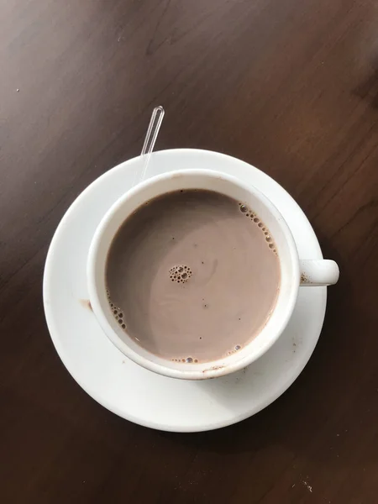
**Question:** Please report the distance between the lens and the white ceramic cup located at [282, 245].
Options: 0.76 meters | 1.55 meters | 0.38 meters | 0.18 meters
**Answer:** 0.38 meters

**Question:** camera to the white saucer located at [139, 381] distance pls
Options: 1.78 meters | 0.39 meters | 0.83 meters
**Answer:** 0.39 meters

**Question:** Calculate the distance from the white saucer located at [139, 381] to the white ceramic cup located at [282, 245].
Options: 0.17 meters | 0.03 meters | 0.06 meters | 0.10 meters
**Answer:** 0.10 meters

**Question:** For this image, determine the depth of the spot at pixel [226, 347].
Options: 0.39 meters | 0.12 meters | 0.68 meters | 0.22 meters
**Answer:** 0.39 meters

